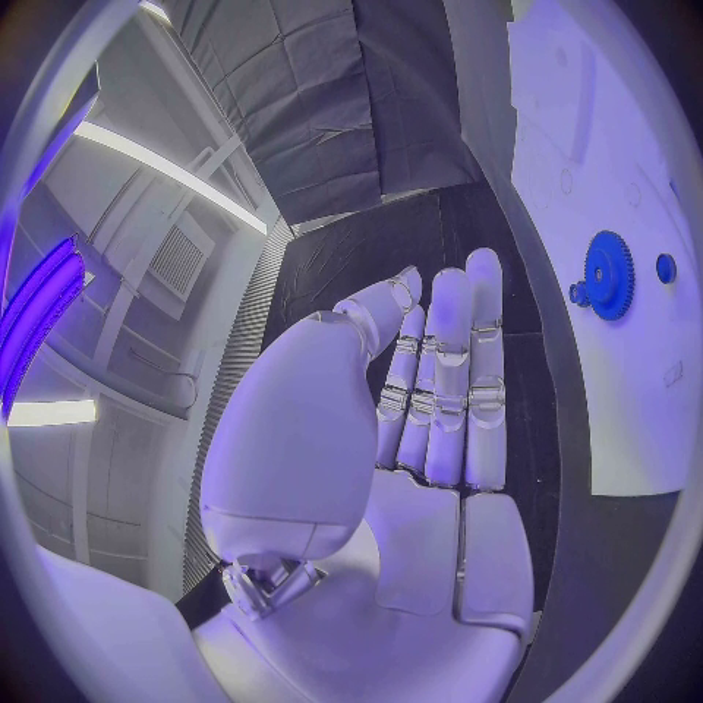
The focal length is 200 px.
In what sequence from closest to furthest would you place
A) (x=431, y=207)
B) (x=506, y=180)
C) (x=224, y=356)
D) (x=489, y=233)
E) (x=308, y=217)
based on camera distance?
(x=506, y=180)
(x=489, y=233)
(x=431, y=207)
(x=308, y=217)
(x=224, y=356)

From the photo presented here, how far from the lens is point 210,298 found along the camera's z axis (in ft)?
6.356

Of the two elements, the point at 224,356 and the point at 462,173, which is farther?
the point at 224,356

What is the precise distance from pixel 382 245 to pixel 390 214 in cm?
22.4

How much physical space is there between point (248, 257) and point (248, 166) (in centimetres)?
120.6

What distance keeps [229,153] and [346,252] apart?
2.080 metres

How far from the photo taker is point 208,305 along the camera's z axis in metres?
1.909

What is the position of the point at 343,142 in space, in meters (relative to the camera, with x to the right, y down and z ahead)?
(-0.066, -0.940, 0.881)

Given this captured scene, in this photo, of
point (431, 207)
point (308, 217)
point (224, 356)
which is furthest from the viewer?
point (224, 356)

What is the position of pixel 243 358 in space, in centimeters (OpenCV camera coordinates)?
(-91.5, 3.0, 149.8)

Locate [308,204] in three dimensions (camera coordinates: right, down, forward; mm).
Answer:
(-324, -824, 1216)

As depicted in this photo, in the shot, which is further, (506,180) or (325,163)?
(325,163)

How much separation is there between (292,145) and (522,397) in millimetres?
1514

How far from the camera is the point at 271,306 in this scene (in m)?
1.382

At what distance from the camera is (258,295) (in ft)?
5.585

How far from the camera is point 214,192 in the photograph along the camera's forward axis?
1.264 meters

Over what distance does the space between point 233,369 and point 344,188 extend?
55.83 inches

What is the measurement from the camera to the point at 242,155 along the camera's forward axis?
6.680ft

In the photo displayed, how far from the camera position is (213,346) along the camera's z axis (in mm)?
1737

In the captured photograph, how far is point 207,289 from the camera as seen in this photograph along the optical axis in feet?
6.468

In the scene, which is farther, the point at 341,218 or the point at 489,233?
the point at 341,218

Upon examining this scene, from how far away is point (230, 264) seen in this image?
6.799 feet

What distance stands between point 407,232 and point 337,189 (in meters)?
0.506
